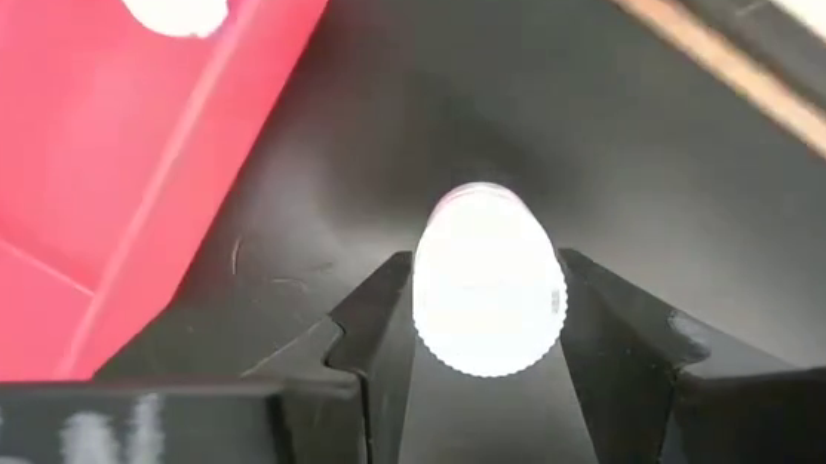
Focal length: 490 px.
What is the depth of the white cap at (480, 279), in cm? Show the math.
Physical size ≈ 2.9 cm
Opposite edges: (413, 279), (564, 279)
Size in the image = 564 - 413 = 151 px
Depth = focal length · physical size / size in the image = 490 · 2.9 / 151 = 9.4 cm
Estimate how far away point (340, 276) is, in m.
0.200
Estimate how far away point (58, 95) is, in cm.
19.3
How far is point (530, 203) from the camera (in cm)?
19.6
